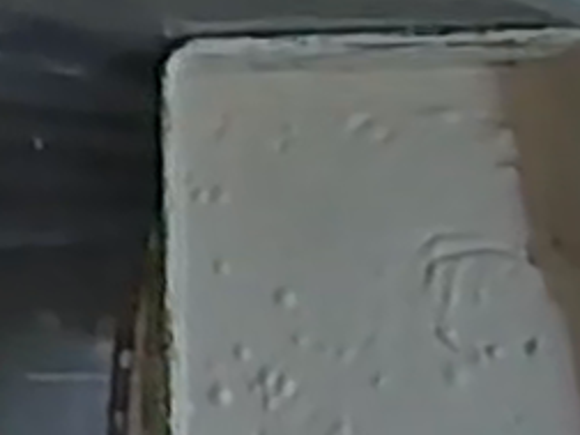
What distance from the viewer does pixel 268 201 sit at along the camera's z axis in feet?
3.393

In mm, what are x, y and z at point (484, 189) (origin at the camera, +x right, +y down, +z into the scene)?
(118, -17, 1060)

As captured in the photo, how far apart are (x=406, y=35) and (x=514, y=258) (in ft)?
0.481

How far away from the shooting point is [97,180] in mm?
1233

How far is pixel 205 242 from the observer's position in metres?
1.021

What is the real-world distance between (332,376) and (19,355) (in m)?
0.527

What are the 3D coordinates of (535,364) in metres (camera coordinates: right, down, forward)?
(0.141, 0.085, 1.005)

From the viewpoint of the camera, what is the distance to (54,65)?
103.4cm

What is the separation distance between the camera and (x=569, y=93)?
3.365 feet

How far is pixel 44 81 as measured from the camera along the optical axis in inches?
41.76

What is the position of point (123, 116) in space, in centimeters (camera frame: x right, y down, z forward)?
(-10.8, -6.5, 111.5)

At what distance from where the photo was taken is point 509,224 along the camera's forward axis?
1057mm

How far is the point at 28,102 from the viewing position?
1095 millimetres

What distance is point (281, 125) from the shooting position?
3.431 feet

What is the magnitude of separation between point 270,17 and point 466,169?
16.5 cm
